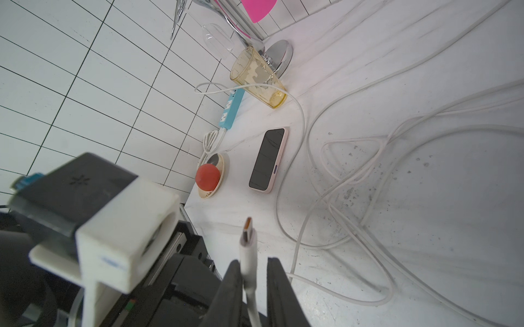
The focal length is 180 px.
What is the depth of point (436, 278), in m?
0.19
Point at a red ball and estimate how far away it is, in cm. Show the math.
Position in the image: (208, 173)
Edge pixels: (196, 173), (218, 181)
Size in pixels = sqrt((218 - 196)^2 + (181 - 173)^2) = 23 px
Real size ≈ 7.2 cm
Depth = focal length * real size / size in pixels = 180 * 7.2 / 23 = 56.3 cm
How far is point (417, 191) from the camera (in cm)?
22.5
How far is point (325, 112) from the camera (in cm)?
37.6
